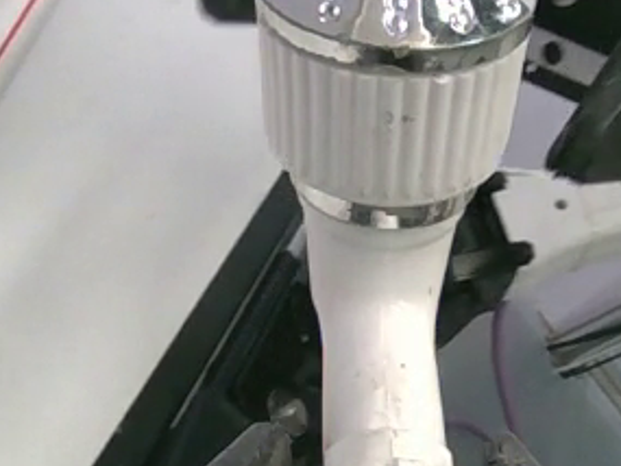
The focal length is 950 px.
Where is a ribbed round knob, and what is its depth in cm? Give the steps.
Pixel: (393, 3)
Edges: (262, 66), (519, 66)
Apparent size = 519 - 262 = 257 px
Physical size: about 3.5 cm
Depth = focal length * physical size / apparent size = 950 * 3.5 / 257 = 12.9 cm
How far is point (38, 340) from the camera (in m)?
0.438
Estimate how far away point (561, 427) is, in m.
0.865
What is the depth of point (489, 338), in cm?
81.1
